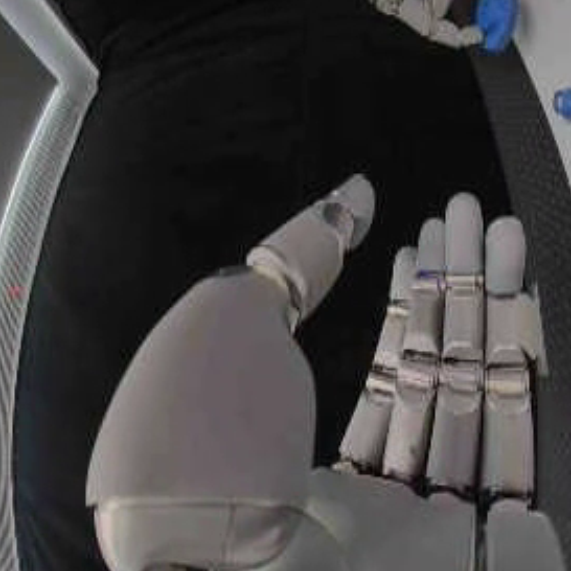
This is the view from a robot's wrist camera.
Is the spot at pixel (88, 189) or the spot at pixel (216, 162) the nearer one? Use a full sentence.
Between the spot at pixel (88, 189) and the spot at pixel (216, 162), the one that comes first in depth is the spot at pixel (216, 162).
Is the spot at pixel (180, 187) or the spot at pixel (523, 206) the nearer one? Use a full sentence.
Between the spot at pixel (180, 187) and the spot at pixel (523, 206), the one that comes first in depth is the spot at pixel (523, 206).
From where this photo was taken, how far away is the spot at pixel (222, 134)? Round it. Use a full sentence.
Seen from the camera, the spot at pixel (222, 134) lies at a depth of 94 cm.
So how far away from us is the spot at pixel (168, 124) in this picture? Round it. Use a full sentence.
The camera depth at the spot at pixel (168, 124) is 106 cm.
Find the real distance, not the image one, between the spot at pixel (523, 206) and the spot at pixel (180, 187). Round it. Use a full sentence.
The vector from the spot at pixel (523, 206) to the spot at pixel (180, 187) has a length of 96 cm.
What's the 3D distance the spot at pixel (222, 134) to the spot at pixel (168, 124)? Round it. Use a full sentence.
Measured point to point, the spot at pixel (222, 134) and the spot at pixel (168, 124) are 31 cm apart.
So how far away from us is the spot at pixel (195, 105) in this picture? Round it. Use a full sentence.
The range from the camera to the spot at pixel (195, 105) is 104 cm.
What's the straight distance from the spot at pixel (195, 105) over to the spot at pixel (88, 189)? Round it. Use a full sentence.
The vector from the spot at pixel (195, 105) to the spot at pixel (88, 189) has a length of 60 cm.
